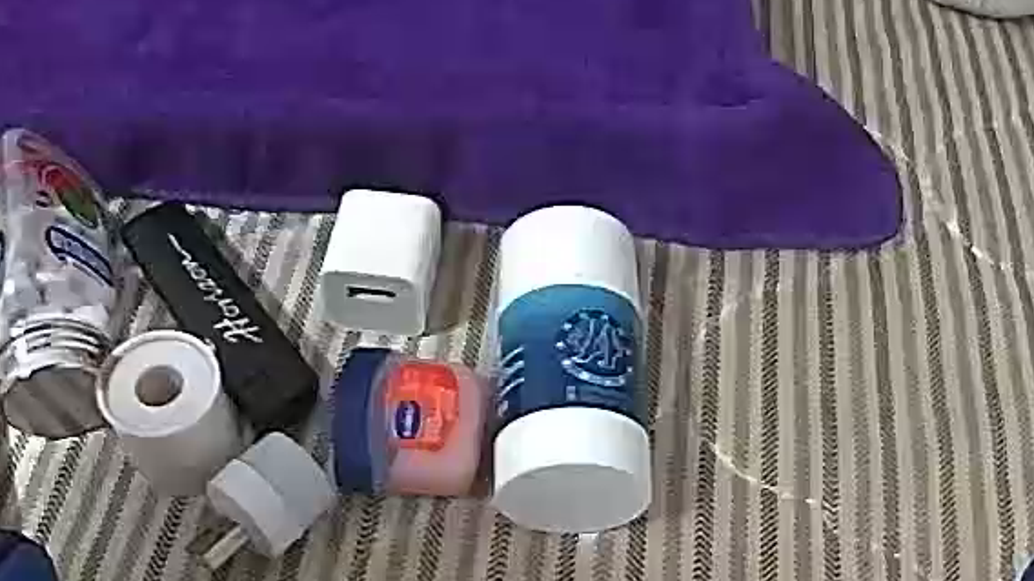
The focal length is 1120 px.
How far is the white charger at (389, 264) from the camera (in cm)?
28.3
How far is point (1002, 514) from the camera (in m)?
0.265
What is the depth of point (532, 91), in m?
0.352
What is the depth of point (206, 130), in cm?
29.6
